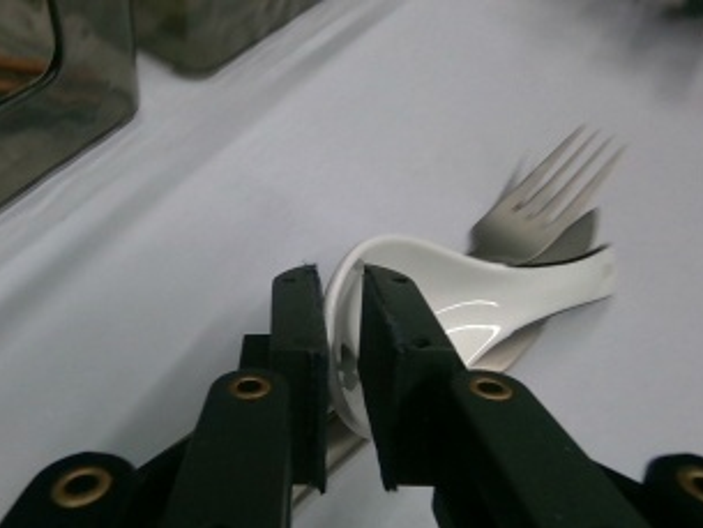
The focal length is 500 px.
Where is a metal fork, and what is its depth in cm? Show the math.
Pixel: (540, 206)
Edges: (526, 180), (568, 225)
Span in pixels = sqrt((568 - 526)^2 + (225 - 180)^2) = 62 px
True span ≈ 2.5 cm
Depth = focal length * true span / span in pixels = 500 * 2.5 / 62 = 20.2 cm
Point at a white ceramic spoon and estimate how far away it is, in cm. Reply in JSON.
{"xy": [487, 298], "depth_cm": 14.4}
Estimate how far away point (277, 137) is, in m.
0.189
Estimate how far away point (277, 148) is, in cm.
18.6
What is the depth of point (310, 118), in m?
0.199
